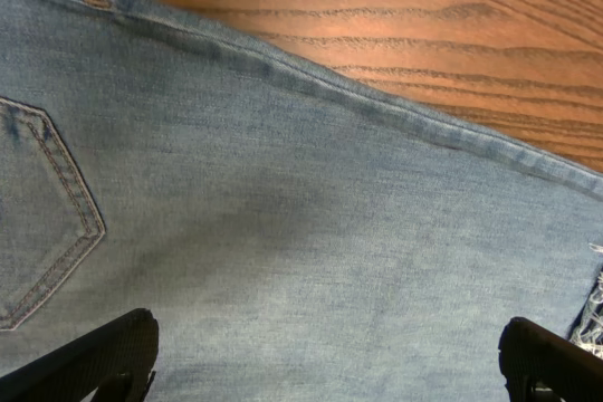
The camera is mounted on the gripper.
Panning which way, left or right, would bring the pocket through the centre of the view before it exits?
left
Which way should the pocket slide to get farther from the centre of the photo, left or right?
left
